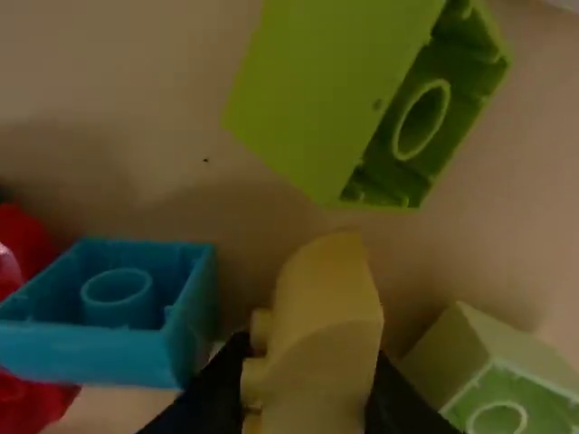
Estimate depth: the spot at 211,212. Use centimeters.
about 8.3 cm

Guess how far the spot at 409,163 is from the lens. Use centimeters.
about 6.7 cm

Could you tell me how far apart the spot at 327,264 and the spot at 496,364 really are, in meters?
about 0.041 m

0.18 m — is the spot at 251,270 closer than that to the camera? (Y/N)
Y

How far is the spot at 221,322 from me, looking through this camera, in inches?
about 3.8 in

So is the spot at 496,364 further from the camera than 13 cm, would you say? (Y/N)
N

